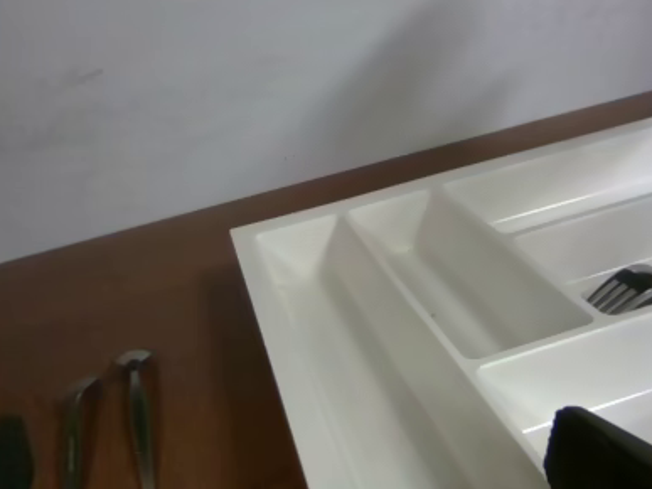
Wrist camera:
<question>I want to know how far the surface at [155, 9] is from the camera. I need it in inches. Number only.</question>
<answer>21</answer>
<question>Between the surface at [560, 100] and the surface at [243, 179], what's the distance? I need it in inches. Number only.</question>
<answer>16</answer>
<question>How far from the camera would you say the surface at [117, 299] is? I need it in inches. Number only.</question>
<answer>19</answer>
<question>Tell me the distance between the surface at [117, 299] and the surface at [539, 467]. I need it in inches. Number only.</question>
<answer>15</answer>
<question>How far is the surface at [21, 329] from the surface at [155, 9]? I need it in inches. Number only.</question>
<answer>13</answer>
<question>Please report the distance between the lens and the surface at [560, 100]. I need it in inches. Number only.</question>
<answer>28</answer>
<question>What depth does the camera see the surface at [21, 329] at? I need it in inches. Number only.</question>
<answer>18</answer>
